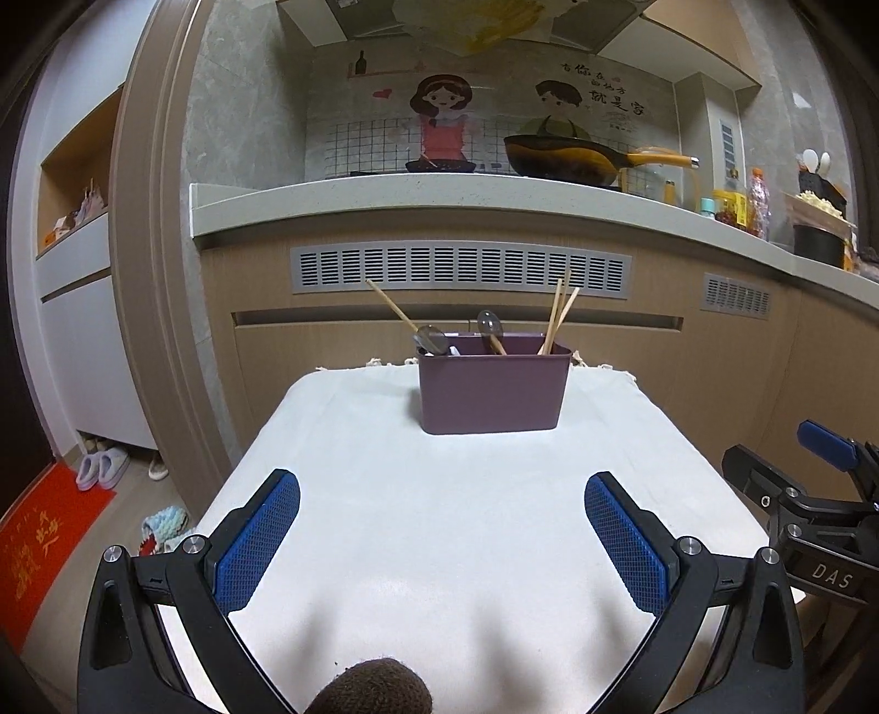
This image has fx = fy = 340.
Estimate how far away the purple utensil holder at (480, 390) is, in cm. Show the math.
Physical size ≈ 18.0 cm
Edge pixels: (419, 383), (565, 383)
Size in the image = 565 − 419 = 146 px
Depth = focal length × physical size ÷ size in the image = 340 × 18.0 ÷ 146 = 41.9 cm
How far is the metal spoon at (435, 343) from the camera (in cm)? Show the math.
Physical size ≈ 4.5 cm
Edge pixels: (417, 329), (449, 353)
Size in the image = √((449 − 417)² + (353 − 329)²) = 40 px
Depth = focal length × physical size ÷ size in the image = 340 × 4.5 ÷ 40 = 38.2 cm
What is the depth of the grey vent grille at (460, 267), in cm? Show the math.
Physical size ≈ 7.8 cm
Edge pixels: (460, 288), (461, 240)
Size in the image = √((461 − 460)² + (288 − 240)²) = 48 px
Depth = focal length × physical size ÷ size in the image = 340 × 7.8 ÷ 48 = 55.2 cm
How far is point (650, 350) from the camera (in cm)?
57.9
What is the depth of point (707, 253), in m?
0.495
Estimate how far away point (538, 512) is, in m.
0.295
